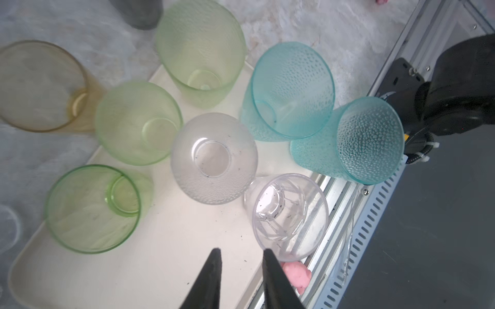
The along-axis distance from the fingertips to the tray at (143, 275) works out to 3.2 in.
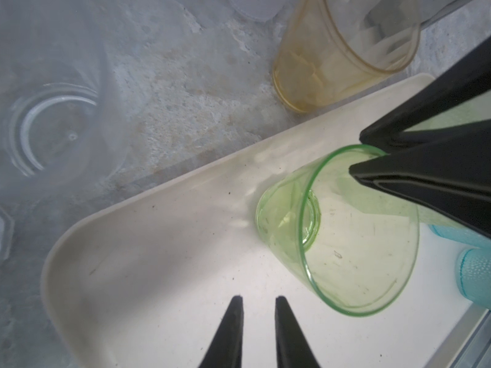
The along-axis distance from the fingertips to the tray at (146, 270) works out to 1.4 in.
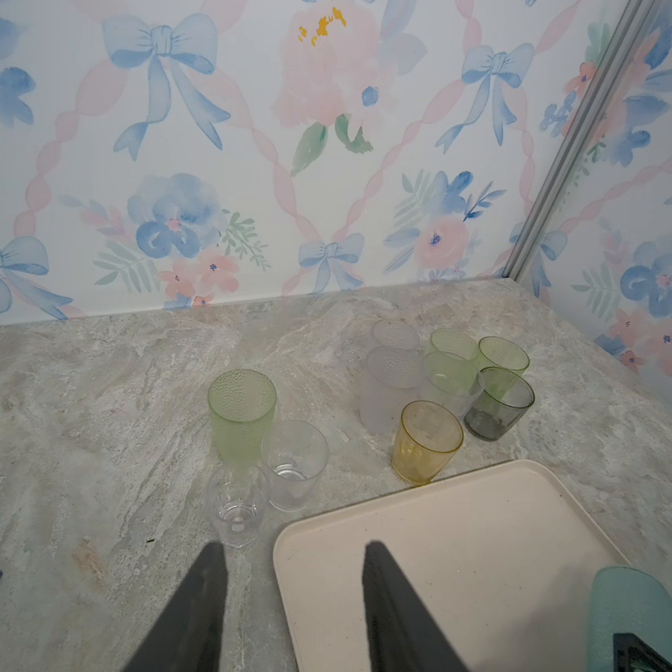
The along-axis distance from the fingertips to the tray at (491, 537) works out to 9.1 in.
